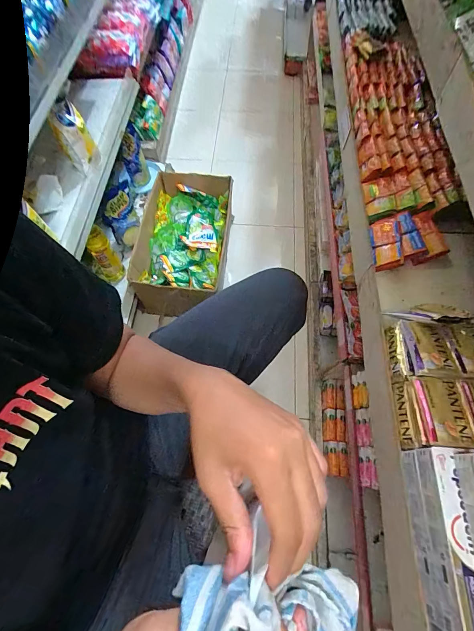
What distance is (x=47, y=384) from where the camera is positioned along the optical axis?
0.848 feet

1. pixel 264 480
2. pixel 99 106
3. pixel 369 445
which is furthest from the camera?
pixel 99 106

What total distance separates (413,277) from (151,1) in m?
1.414

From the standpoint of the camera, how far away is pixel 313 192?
3.974 ft

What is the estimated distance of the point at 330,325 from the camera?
98.7 cm

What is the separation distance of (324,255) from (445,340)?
24.88 inches

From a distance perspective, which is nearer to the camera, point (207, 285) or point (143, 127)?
point (207, 285)

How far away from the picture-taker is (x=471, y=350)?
462 mm

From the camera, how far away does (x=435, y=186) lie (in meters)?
0.651

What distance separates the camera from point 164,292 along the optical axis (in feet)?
3.281

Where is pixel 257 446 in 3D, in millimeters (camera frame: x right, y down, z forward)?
(13, 85, 202)

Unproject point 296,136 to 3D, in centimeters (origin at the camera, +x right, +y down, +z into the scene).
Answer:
(28.6, -86.7, 150.7)

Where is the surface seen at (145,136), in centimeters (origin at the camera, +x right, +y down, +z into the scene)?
(-38.9, -76.5, 133.0)

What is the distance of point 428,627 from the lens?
1.194 ft

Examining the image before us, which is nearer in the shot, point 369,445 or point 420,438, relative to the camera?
point 420,438

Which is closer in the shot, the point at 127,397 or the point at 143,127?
the point at 127,397

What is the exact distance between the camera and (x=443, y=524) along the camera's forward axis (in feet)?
1.153

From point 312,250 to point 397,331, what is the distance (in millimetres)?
714

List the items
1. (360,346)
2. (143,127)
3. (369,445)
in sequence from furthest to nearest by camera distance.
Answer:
1. (143,127)
2. (360,346)
3. (369,445)

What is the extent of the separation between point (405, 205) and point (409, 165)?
0.362 ft

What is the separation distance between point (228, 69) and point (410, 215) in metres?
1.782

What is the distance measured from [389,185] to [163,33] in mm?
1476

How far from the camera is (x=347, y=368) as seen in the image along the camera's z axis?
76.7cm
